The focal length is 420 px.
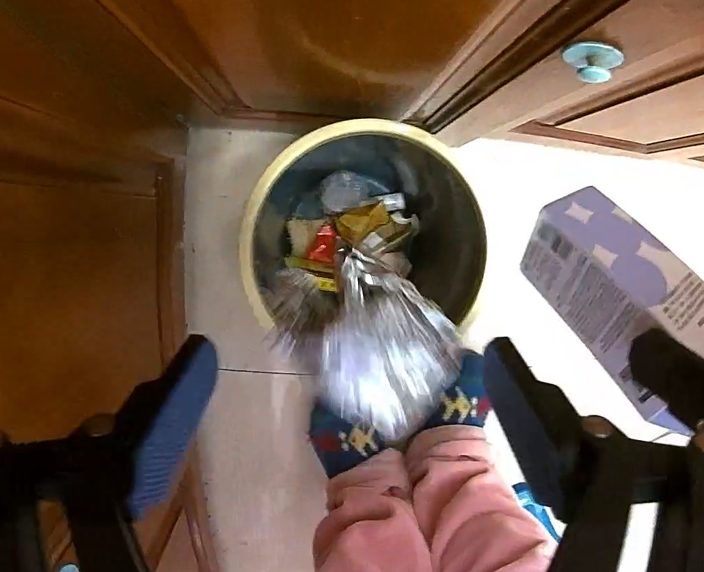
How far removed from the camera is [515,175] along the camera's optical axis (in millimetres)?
615

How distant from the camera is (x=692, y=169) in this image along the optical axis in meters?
0.647

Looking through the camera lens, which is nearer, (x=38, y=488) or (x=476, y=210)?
(x=38, y=488)

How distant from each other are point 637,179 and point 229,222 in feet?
2.340

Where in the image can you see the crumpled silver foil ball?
(370,360)

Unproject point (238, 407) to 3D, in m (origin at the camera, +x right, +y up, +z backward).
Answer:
(-0.178, -0.196, -0.640)

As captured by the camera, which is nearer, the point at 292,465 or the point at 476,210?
the point at 476,210

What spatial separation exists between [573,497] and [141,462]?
86 millimetres

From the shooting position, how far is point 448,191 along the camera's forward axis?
41.4 centimetres

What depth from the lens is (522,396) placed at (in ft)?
0.304

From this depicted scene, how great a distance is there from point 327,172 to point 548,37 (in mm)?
360

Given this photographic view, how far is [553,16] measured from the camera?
0.520 feet

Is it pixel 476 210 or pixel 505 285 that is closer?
pixel 476 210

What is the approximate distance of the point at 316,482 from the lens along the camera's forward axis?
67.8cm

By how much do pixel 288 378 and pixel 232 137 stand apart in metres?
0.368

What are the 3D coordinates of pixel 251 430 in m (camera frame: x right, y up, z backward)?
(-0.161, -0.237, -0.649)

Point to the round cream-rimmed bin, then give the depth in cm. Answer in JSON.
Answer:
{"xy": [253, 233], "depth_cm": 38.4}

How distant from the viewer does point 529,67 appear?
22.3 cm

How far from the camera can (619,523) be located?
53 mm
